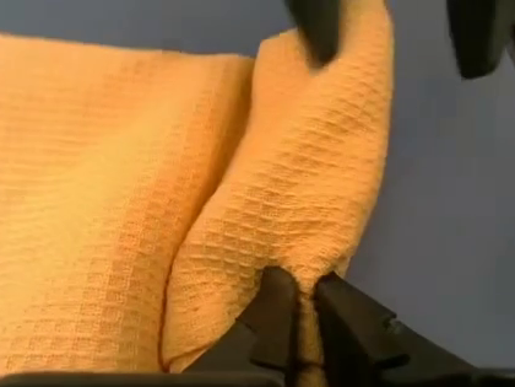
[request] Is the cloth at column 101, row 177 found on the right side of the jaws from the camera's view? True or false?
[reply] false
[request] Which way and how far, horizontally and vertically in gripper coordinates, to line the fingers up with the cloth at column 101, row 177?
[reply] 5.6 centimeters left; 3.0 centimeters up
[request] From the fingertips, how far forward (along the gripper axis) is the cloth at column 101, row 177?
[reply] approx. 1.3 centimeters
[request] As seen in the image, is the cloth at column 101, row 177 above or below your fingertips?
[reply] above
